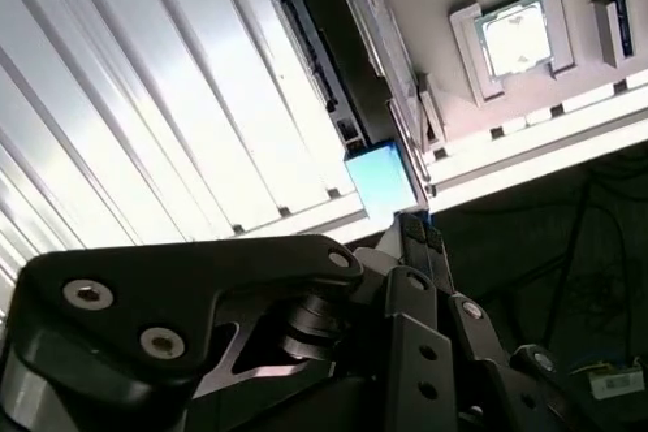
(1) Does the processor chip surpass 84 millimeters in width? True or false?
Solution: false
